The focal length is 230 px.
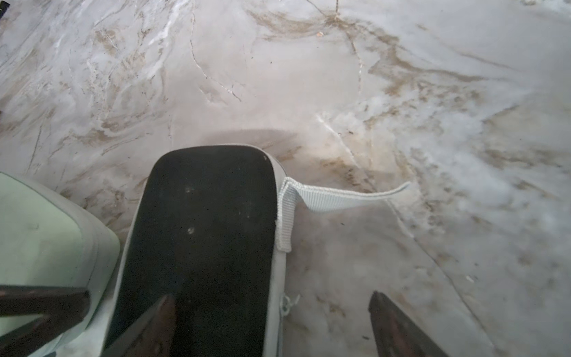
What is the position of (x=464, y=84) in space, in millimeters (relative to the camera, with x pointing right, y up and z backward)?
(102, 50, -136)

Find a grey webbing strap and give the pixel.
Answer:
(334, 197)

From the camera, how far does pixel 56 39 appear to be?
0.31 m

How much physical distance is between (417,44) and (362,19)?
44 millimetres

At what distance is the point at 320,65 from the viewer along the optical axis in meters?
0.17

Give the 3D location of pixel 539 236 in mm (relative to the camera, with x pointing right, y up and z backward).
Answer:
(110, -23, -107)

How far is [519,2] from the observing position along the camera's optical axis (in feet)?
0.47

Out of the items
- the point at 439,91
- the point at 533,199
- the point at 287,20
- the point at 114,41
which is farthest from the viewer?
the point at 114,41

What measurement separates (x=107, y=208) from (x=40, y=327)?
0.10 meters

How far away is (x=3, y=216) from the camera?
0.15 m

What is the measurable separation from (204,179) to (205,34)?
0.551 feet

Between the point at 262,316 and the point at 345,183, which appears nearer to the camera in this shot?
the point at 262,316

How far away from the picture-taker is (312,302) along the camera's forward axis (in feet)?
0.40

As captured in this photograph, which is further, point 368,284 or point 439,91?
point 439,91

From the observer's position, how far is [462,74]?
138 millimetres

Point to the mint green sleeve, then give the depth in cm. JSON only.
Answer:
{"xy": [21, 227], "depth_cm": 14.2}

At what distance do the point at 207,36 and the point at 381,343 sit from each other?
0.815ft

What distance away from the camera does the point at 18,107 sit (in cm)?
27.7

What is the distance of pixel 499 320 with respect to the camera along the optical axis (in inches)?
3.99
